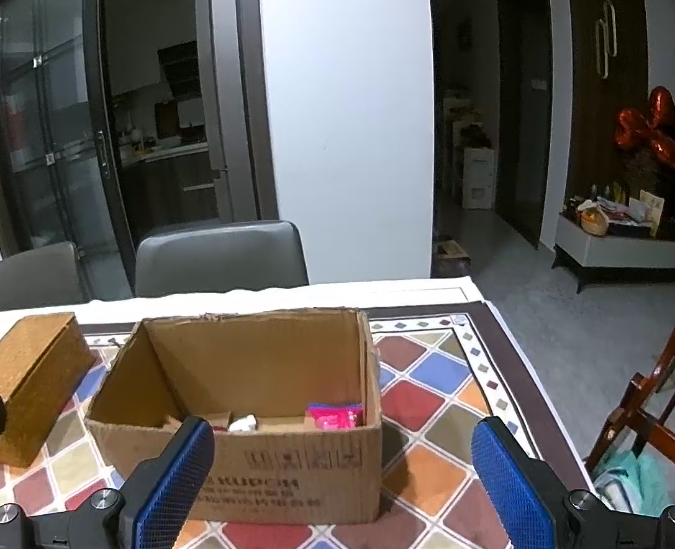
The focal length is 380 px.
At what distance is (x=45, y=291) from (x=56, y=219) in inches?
39.86

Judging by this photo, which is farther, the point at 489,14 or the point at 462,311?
the point at 489,14

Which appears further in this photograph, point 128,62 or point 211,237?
point 128,62

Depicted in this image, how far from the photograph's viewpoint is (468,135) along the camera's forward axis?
11.189ft

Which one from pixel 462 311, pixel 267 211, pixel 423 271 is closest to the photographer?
pixel 462 311

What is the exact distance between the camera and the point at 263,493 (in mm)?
268

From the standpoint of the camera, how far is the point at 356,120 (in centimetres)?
130.2

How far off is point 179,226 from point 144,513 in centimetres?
372.1

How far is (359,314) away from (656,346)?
2.097 m

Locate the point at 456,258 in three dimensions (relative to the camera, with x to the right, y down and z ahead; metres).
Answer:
(0.617, -0.087, 1.929)

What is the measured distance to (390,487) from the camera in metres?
0.339

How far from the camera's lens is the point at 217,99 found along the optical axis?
1.471 metres

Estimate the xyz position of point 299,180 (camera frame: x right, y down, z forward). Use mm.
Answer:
(-141, -351, 1399)

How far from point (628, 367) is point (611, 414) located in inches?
54.49

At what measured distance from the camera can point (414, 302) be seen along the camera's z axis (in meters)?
0.660

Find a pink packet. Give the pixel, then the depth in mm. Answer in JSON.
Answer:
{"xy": [335, 416], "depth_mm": 376}

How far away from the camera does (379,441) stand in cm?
24.0

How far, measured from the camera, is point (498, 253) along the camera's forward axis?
2595mm
